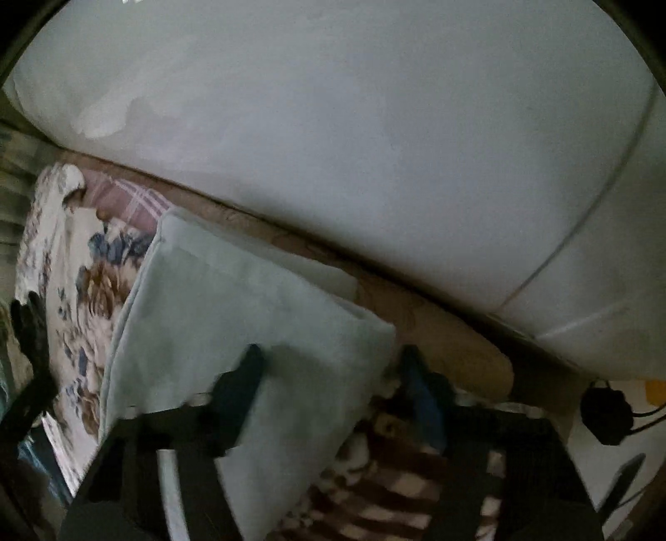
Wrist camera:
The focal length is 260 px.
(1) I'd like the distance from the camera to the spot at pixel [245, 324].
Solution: ~11.7 cm.
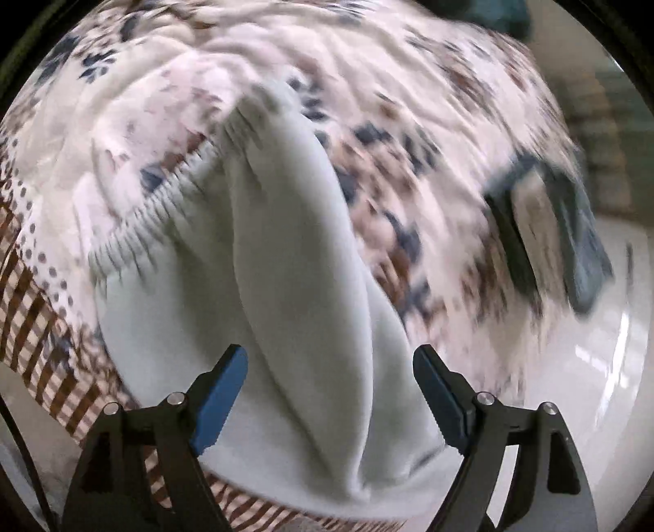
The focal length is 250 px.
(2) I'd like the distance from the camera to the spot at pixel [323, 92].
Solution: ~24.2 cm.
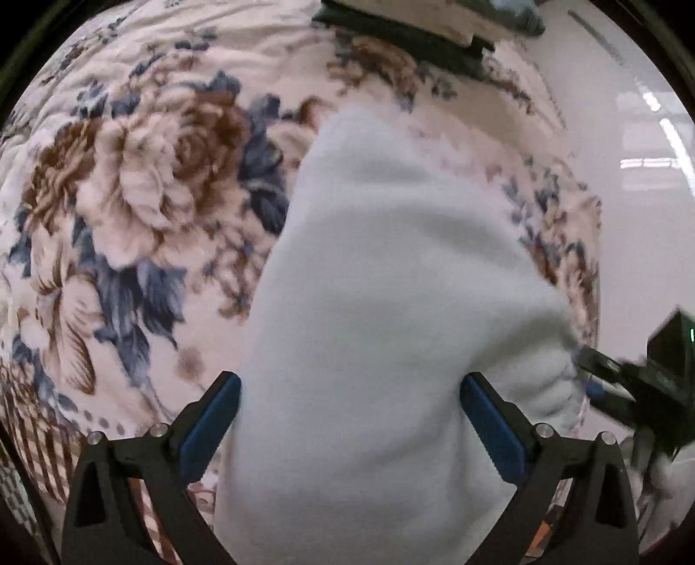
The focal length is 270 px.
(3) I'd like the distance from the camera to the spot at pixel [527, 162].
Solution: ~31.9 cm.
